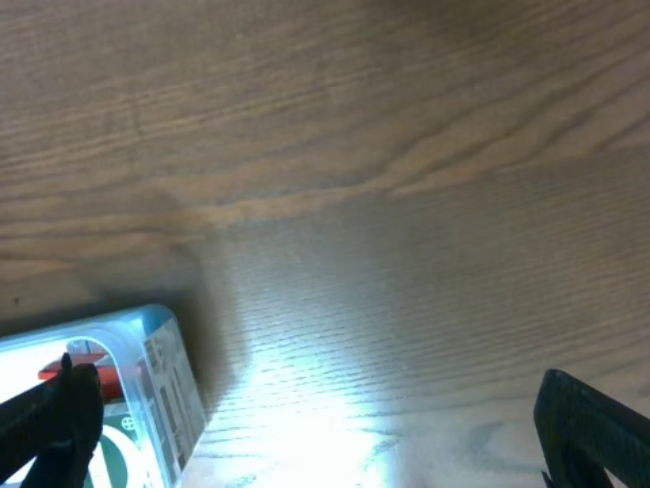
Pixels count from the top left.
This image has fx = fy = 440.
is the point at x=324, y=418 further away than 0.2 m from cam yes
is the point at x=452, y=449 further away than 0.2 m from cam yes
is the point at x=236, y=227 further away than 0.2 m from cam yes
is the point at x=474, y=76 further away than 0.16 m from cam yes
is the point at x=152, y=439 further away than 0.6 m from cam no
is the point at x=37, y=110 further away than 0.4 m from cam no
